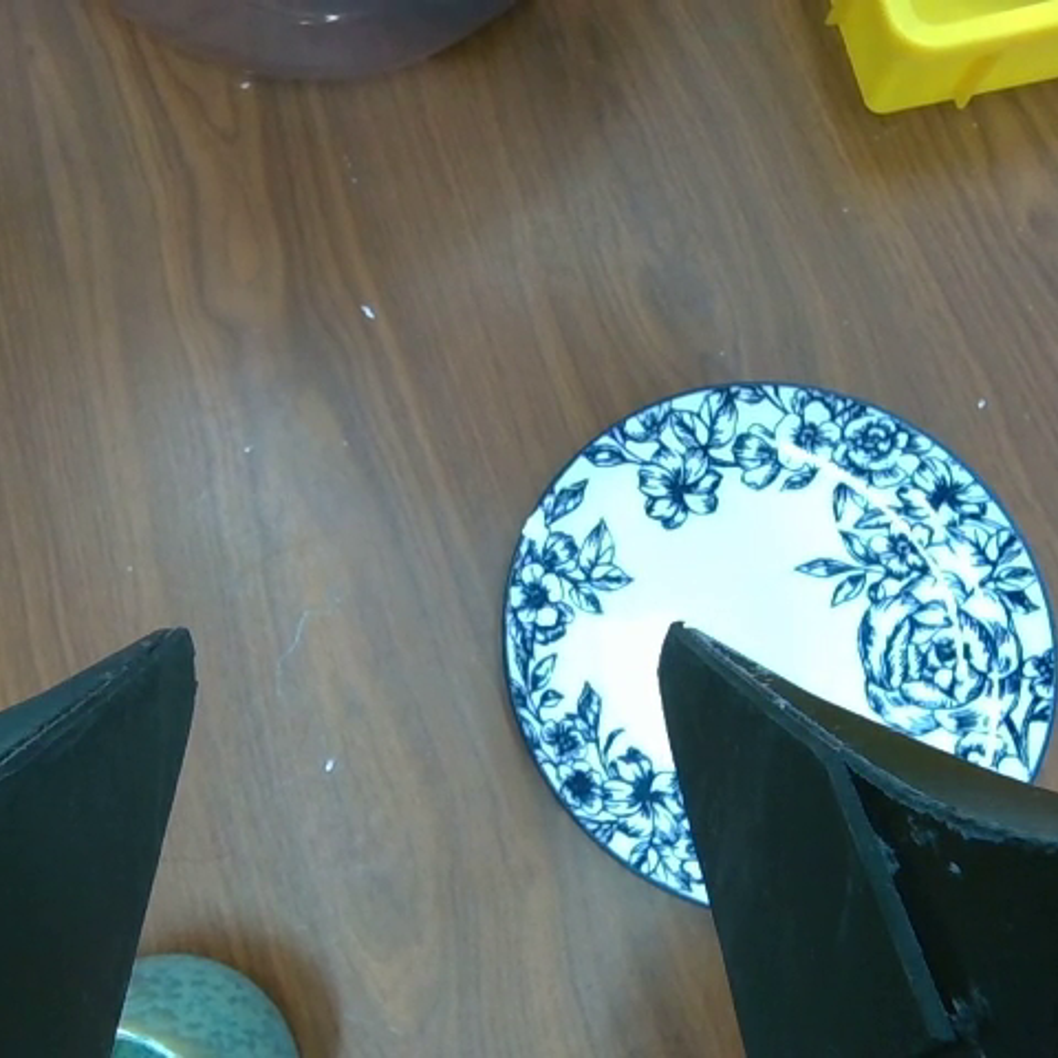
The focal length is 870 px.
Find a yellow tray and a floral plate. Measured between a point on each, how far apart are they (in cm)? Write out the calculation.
Yellow tray: at (922, 54), depth ~ 35.6 cm
Floral plate: at (790, 519), depth ~ 36.5 cm
Gap in the image plane ~ 20.0 cm
Depth gap = 36.5 - 35.6 = 0.9 cm
Distance = sqrt(gap in the image plane**2 + depth gap**2) = sqrt(20.0**2 + 0.9**2) = 20.0 cm
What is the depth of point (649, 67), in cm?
43.3
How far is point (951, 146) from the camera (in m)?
0.408
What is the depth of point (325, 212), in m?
0.433
